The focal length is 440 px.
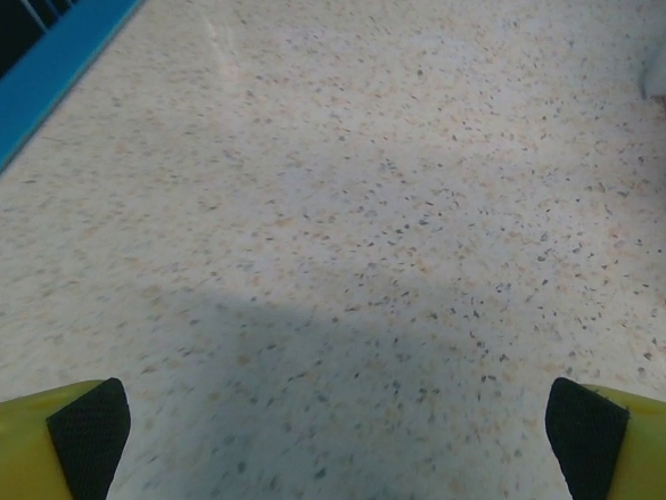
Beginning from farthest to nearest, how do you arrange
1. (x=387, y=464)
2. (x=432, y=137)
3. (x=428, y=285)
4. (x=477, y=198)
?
(x=432, y=137)
(x=477, y=198)
(x=428, y=285)
(x=387, y=464)

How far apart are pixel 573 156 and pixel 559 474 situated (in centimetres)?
14.8

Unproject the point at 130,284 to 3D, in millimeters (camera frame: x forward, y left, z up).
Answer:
(204, 94, -16)

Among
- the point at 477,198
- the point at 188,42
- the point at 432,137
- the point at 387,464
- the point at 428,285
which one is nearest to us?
the point at 387,464

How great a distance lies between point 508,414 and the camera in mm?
160

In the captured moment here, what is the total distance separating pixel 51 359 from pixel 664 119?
31.7 centimetres

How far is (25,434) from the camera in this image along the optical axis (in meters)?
0.066

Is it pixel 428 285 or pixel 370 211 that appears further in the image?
pixel 370 211

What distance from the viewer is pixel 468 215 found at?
20.7 centimetres

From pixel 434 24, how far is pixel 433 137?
0.105m

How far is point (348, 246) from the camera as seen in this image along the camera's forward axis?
204 mm

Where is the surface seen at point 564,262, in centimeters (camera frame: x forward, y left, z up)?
(19.0, -9.9, -0.5)

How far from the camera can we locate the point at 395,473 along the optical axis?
0.153m

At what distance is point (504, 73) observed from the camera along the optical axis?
0.257 m

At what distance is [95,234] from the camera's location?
22.1 cm

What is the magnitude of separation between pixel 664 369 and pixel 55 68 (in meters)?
0.399

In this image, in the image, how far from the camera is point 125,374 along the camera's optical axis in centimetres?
18.1

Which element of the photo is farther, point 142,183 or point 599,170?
point 142,183

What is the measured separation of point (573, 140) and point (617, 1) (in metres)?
0.136

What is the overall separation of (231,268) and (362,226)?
0.209ft

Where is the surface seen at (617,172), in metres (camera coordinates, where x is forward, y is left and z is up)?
(0.212, -0.138, 0.037)

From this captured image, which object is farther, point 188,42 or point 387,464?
point 188,42

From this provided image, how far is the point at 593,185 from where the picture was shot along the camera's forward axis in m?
0.210
